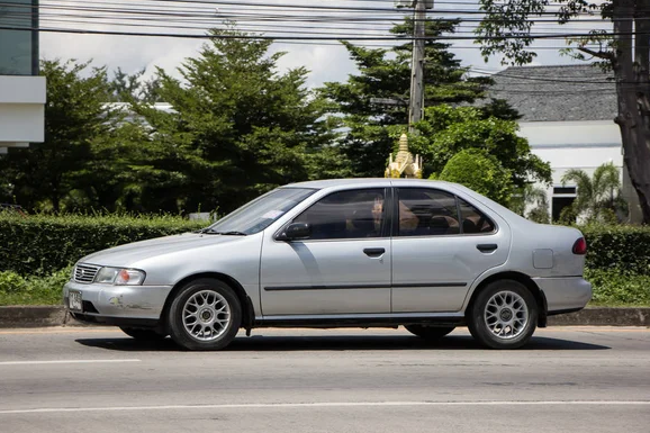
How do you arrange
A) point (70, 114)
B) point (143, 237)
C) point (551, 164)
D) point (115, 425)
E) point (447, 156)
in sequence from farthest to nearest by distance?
point (551, 164) > point (70, 114) > point (447, 156) > point (143, 237) > point (115, 425)

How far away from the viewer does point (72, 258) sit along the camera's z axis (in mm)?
14559

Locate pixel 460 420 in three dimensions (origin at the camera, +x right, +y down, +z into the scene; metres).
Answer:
(0.88, 1.32, 7.06)

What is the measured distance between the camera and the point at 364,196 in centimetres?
1050

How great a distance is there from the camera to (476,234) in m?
10.6

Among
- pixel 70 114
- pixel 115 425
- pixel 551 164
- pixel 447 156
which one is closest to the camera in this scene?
pixel 115 425

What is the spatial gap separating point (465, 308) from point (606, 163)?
158 ft

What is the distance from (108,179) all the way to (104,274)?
3668 centimetres

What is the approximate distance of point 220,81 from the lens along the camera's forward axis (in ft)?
155

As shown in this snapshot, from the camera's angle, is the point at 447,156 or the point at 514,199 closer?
the point at 447,156

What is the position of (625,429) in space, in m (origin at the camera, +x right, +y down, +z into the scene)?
(1.92, 1.36, 6.94)

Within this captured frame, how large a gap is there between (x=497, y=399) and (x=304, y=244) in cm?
282

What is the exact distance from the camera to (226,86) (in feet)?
154

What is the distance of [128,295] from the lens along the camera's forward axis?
31.4ft

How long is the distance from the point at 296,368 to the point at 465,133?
19385mm

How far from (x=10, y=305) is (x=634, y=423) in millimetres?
7714

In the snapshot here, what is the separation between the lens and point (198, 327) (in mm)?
9839

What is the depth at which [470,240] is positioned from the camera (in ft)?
34.5

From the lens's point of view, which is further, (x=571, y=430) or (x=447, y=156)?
(x=447, y=156)

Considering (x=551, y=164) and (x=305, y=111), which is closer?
(x=305, y=111)

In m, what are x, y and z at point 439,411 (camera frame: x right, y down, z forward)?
(0.77, 1.32, 7.37)

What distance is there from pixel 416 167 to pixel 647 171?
7.31m

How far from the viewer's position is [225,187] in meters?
45.2
